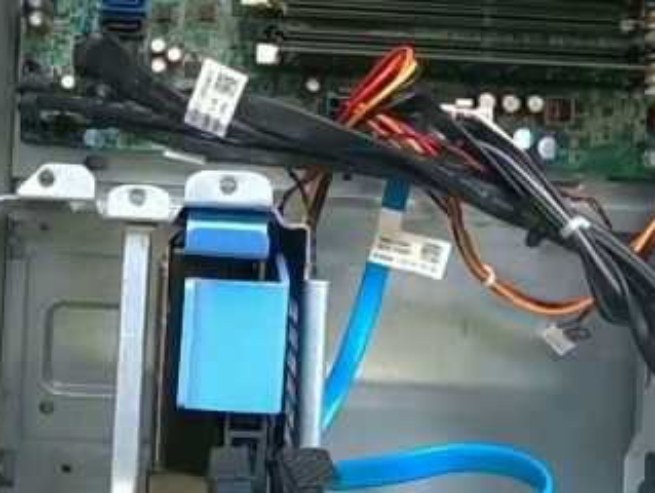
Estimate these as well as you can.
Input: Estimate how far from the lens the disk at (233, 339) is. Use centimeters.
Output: 16 centimeters
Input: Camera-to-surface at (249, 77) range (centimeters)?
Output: 30 centimeters
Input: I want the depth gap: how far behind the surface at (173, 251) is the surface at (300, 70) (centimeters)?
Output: 13 centimeters
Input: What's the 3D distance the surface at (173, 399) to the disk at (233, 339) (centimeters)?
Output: 2 centimeters
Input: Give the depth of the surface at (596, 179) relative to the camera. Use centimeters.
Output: 33 centimeters
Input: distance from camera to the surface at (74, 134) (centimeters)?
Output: 29 centimeters
